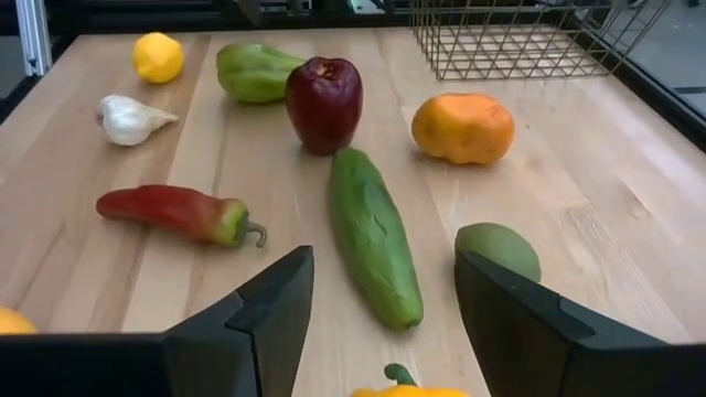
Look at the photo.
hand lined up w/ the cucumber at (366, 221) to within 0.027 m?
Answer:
no
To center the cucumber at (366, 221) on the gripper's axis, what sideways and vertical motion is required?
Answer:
0.004 m to the left, then 0.044 m down
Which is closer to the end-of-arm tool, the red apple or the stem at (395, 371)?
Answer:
the stem
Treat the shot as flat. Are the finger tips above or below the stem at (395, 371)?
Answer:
above
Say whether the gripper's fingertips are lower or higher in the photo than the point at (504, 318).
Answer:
higher
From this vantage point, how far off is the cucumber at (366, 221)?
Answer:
0.247 m
